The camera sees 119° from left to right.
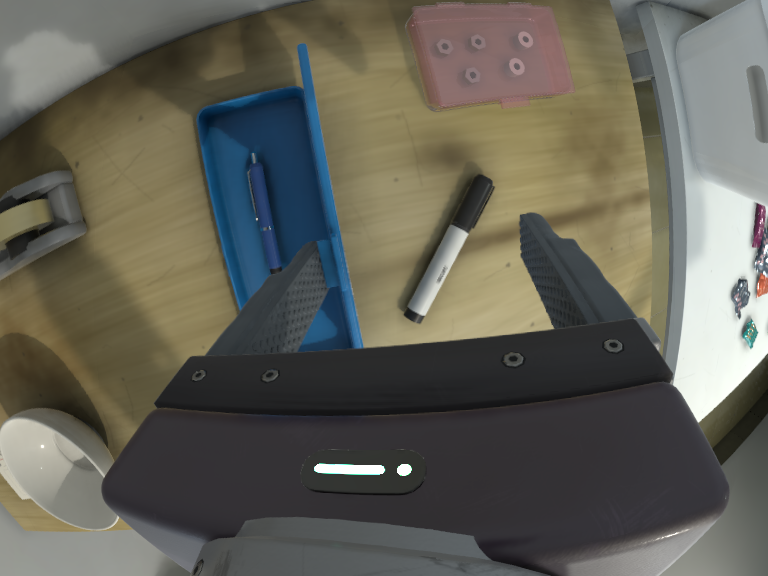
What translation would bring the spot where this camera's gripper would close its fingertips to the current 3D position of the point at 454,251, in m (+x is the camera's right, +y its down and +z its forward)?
(0.038, -0.010, 0.113)

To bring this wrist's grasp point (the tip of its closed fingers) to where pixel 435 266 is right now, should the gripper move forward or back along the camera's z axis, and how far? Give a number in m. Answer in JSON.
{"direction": "forward", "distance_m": 0.116}

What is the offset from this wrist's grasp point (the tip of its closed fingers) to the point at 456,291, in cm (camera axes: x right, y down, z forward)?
(4.6, 2.3, 14.3)

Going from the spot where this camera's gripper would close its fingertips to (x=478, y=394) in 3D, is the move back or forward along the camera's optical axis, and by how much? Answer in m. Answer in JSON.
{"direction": "back", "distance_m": 0.123}

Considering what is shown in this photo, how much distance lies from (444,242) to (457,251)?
0.013 metres

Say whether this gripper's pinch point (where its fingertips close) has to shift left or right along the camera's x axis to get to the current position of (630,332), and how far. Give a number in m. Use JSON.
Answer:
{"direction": "right", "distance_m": 0.031}

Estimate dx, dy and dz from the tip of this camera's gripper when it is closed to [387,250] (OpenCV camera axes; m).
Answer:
(-0.016, -0.011, 0.119)

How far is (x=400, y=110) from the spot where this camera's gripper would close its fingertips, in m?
0.152

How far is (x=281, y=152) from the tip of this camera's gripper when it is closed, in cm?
14.9

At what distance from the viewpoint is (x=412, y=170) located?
0.948ft

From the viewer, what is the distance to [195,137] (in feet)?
0.804

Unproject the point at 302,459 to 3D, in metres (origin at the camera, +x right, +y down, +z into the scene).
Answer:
(-0.013, 0.027, 0.054)

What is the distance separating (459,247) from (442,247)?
0.56 inches

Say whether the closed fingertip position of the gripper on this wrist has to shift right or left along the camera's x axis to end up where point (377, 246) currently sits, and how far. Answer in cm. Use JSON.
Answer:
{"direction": "left", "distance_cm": 2.4}

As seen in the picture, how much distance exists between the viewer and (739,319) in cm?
43.7

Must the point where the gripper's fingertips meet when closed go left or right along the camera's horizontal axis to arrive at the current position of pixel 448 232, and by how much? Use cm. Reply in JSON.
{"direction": "right", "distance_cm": 3.4}

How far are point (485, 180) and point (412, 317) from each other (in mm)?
128

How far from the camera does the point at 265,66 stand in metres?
0.241

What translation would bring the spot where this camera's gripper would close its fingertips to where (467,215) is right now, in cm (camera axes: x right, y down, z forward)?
(4.8, -3.9, 10.7)

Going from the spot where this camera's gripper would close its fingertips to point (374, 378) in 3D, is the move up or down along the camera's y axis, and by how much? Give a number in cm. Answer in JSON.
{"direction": "down", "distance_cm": 3.7}
